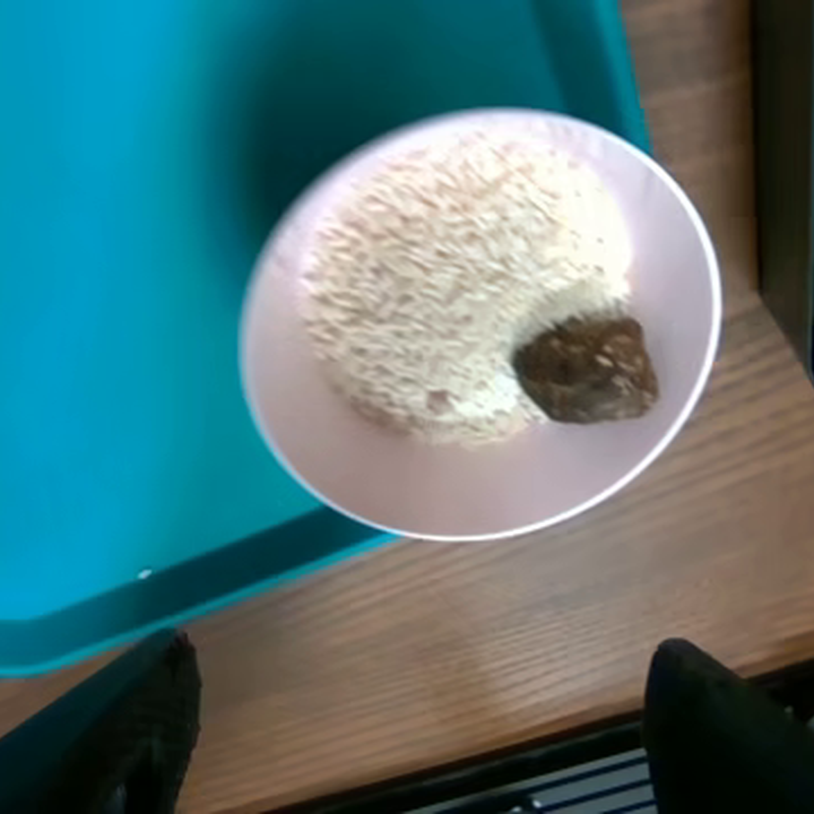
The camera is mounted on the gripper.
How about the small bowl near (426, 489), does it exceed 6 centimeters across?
Yes.
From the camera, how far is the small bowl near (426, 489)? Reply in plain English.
The range from the camera to the small bowl near (426, 489) is 8.9 inches.
